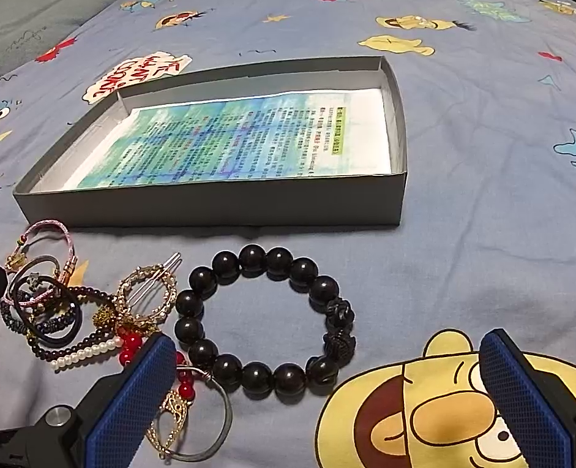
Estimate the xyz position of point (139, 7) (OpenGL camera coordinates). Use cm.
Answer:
(-41.2, 59.6, -81.9)

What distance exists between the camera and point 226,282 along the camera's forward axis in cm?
20.0

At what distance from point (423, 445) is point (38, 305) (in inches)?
9.38

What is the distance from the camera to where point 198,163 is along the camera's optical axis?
0.289 metres

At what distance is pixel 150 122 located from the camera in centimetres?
36.1

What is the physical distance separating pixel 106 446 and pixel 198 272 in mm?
131

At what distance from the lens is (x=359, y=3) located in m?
0.618

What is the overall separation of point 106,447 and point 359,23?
0.603 meters

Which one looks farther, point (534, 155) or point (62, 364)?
point (534, 155)

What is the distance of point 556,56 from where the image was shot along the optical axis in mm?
393

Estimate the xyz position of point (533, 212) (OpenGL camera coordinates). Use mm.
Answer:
(155, 14, -203)

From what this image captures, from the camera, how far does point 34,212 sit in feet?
0.816

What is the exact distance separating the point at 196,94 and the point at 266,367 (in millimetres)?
302

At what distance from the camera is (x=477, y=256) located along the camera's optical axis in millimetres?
183

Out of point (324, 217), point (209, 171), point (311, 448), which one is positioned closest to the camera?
point (311, 448)

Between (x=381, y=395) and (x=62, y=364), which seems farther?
(x=62, y=364)

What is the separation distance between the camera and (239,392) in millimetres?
163

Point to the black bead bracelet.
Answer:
(269, 320)
